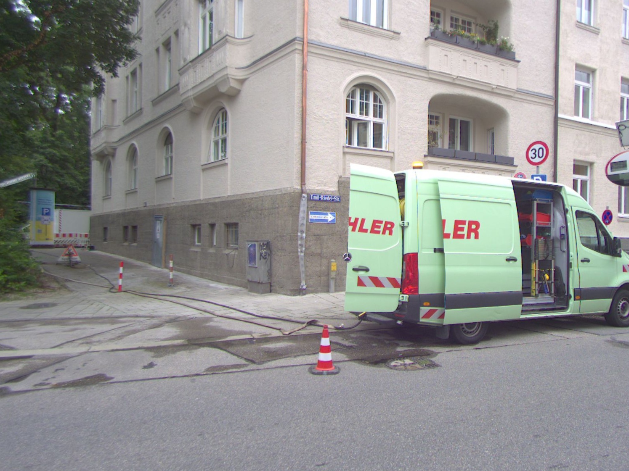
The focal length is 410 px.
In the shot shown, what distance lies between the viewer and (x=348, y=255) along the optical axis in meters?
5.53

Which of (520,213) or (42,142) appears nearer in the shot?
(520,213)

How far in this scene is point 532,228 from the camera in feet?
24.4

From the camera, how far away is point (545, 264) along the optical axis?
24.1ft

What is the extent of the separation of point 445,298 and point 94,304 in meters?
8.21

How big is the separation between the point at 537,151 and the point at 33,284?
48.8 feet

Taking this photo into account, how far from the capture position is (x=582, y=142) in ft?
51.0

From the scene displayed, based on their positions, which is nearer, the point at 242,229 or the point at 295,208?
the point at 295,208

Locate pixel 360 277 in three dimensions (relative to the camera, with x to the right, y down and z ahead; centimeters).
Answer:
(64, 55, 565)

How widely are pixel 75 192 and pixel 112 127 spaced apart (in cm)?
2623

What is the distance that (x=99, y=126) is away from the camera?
25.1 m

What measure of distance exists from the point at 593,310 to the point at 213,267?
11407 millimetres

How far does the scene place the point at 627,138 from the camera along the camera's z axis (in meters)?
9.12

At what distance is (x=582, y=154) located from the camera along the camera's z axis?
15585mm

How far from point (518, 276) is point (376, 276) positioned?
2422mm

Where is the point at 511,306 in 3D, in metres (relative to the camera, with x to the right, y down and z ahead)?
(3.08, 1.07, 6.27)

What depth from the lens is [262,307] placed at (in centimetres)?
927

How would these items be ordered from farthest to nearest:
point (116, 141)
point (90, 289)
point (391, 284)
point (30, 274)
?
point (116, 141) → point (30, 274) → point (90, 289) → point (391, 284)

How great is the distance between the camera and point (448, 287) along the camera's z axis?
5.82m

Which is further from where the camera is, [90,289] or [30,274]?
[30,274]

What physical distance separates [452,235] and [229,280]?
910cm

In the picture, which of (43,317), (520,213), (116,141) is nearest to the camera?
(520,213)

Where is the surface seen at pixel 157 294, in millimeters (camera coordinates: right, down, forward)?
(-4251, 1540, 11632)
